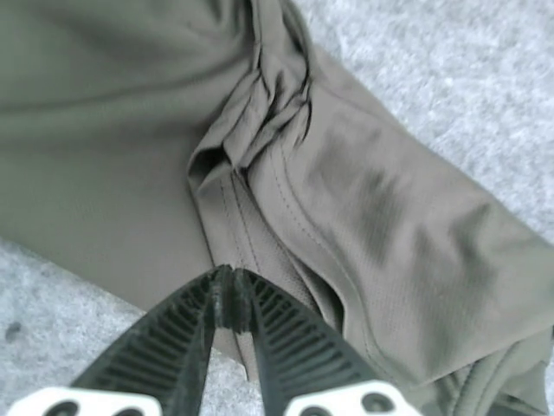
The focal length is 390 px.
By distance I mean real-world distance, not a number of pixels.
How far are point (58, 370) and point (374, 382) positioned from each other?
0.15 metres

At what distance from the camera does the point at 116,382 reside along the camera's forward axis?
78mm

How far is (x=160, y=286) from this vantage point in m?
0.16

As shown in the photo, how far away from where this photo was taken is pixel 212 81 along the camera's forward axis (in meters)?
0.17

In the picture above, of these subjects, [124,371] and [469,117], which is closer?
[124,371]

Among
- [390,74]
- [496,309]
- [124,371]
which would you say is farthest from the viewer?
[390,74]

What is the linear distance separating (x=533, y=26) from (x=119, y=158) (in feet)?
0.62

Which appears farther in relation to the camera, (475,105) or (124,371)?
(475,105)

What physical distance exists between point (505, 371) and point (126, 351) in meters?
0.14

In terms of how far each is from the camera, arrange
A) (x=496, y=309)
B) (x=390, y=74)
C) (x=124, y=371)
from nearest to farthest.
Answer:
1. (x=124, y=371)
2. (x=496, y=309)
3. (x=390, y=74)

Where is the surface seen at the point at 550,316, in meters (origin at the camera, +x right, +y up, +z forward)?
(0.104, -0.042, 0.146)

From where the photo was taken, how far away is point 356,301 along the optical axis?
0.517 feet

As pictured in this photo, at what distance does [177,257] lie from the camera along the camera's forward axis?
0.524 ft

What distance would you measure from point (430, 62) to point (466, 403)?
0.14m

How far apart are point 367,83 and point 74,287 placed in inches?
6.03

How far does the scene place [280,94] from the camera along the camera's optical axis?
0.541 feet

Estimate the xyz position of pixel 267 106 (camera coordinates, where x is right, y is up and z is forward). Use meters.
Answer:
(-0.001, 0.040, 0.162)

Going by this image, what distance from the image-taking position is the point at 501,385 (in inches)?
6.12

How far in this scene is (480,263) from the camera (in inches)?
6.08

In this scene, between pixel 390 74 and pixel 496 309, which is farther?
pixel 390 74

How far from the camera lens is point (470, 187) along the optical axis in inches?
6.33

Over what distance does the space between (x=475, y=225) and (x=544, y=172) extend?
0.167ft

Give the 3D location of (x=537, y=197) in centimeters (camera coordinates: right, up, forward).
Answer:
(11.9, 0.3, 17.7)
